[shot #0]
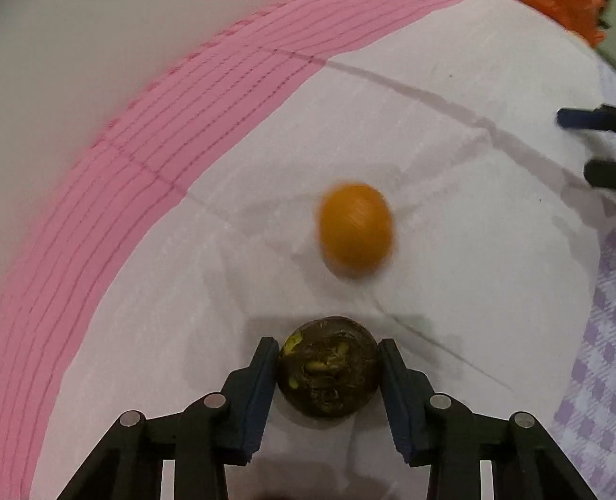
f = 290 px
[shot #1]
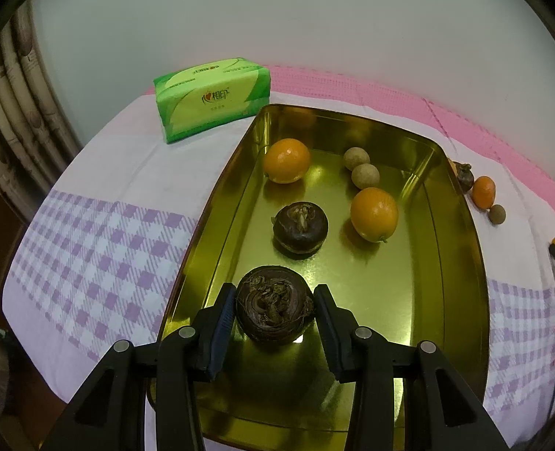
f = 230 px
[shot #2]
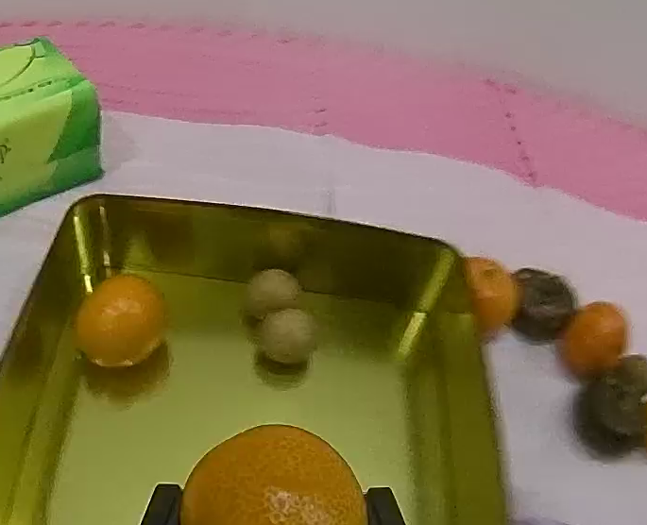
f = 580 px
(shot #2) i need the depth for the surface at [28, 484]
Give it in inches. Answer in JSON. {"answer_in": 7.4}
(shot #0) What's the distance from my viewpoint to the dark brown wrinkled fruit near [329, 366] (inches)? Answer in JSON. {"answer_in": 3.6}
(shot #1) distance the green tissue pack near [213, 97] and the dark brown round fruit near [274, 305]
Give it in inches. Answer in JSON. {"answer_in": 8.6}
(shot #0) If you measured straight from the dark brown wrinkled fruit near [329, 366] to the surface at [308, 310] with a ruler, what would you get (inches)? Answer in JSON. {"answer_in": 1.8}
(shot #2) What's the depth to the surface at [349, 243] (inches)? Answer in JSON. {"answer_in": 10.1}
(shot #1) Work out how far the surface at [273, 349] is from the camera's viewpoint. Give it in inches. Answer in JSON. {"answer_in": 4.7}
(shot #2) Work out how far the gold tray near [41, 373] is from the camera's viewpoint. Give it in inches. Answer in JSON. {"answer_in": 8.2}
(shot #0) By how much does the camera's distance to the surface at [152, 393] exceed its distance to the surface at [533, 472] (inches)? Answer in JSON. {"answer_in": 3.5}
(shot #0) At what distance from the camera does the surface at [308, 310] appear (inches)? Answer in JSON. {"answer_in": 5.3}
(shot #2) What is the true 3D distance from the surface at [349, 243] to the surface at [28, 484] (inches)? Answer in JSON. {"answer_in": 6.6}
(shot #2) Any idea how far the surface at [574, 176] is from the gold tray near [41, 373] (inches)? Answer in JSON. {"answer_in": 15.3}
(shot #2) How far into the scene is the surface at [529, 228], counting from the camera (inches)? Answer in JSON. {"answer_in": 14.2}
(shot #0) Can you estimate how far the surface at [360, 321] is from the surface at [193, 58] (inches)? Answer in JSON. {"answer_in": 11.2}
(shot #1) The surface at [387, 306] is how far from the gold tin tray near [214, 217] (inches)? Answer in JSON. {"answer_in": 5.0}
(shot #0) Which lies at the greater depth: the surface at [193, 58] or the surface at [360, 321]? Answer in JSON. {"answer": "surface at [193, 58]"}
